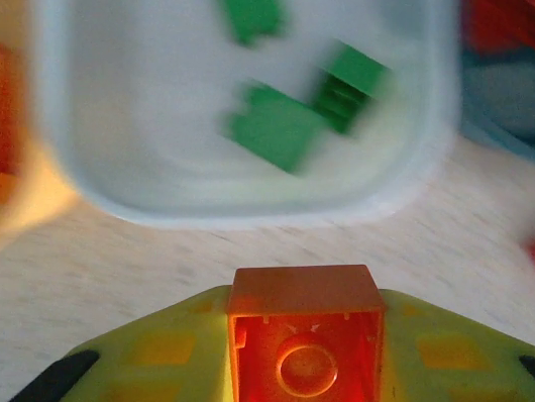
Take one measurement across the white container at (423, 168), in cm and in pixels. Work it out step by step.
True size ≈ 16.7 cm
Edges: (33, 77), (459, 77)
Apparent size = 459 - 33 = 426 px
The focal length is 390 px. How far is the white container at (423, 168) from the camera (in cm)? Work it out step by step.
Distance = focal length * true size / apparent size = 390 * 16.7 / 426 = 15.3 cm
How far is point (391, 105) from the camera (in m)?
0.210
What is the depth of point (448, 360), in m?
0.062
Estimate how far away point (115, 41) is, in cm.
20.0
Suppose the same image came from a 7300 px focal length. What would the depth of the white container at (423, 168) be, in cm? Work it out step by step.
Distance = focal length * true size / apparent size = 7300 * 16.7 / 426 = 286.2 cm
